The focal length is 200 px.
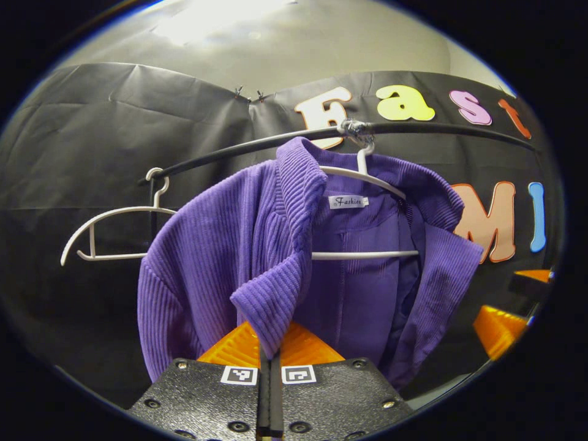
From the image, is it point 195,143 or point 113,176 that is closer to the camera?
point 113,176

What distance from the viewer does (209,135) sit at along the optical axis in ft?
2.116

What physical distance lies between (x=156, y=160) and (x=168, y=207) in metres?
0.167

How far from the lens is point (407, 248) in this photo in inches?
9.14

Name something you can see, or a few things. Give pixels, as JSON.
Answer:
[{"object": "purple ribbed cardigan", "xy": [246, 245]}, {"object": "empty white hanger", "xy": [118, 233]}, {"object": "black rail", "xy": [430, 128]}]

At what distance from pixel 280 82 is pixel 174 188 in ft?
3.045

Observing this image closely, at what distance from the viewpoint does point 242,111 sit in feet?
2.778

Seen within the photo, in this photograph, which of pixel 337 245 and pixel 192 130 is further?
pixel 192 130

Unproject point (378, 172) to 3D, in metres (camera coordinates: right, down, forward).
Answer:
(0.107, -0.067, 0.223)

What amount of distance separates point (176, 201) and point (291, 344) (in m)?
0.560

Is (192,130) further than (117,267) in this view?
Yes

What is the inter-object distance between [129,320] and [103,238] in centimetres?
27.8

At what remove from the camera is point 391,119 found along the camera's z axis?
22.08 inches

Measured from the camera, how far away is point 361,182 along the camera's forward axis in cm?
22.6

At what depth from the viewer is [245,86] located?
2.920 feet

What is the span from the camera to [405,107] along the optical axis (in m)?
0.526

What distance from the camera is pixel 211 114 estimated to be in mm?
666

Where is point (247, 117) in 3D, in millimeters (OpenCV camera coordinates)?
(-226, -610, 870)
